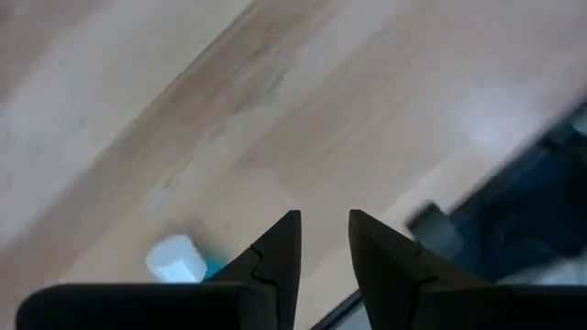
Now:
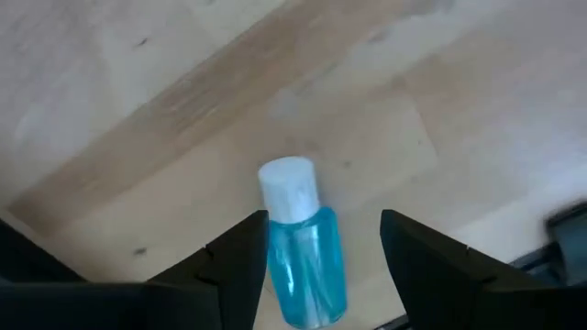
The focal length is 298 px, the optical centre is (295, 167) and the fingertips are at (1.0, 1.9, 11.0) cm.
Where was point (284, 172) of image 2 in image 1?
[168, 252]
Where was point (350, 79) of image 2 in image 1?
[206, 168]
